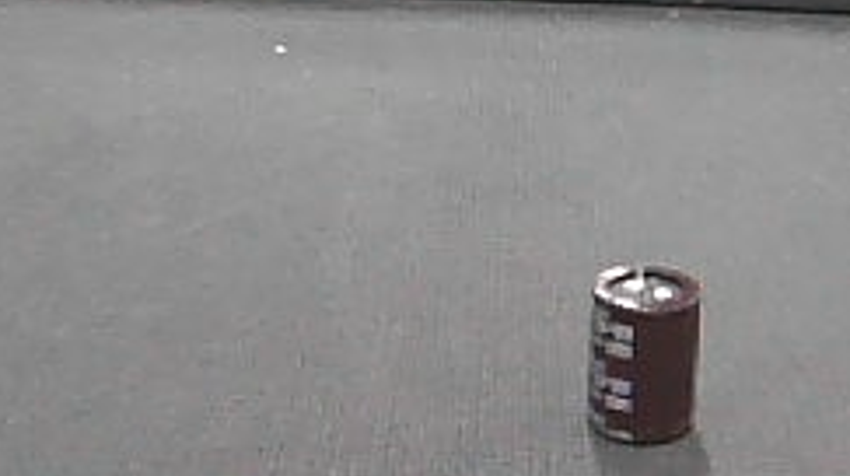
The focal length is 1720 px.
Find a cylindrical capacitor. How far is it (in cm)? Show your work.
Pixel: (641, 355)
Opposite edges: (642, 446), (648, 268)
Apparent size = sqrt((648 - 642)^2 + (446 - 268)^2) = 178 px
True size: about 4.9 cm
Depth = focal length * true size / apparent size = 1720 * 4.9 / 178 = 47.3 cm
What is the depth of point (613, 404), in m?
0.466
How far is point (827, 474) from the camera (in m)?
0.458
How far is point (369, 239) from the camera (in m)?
0.599
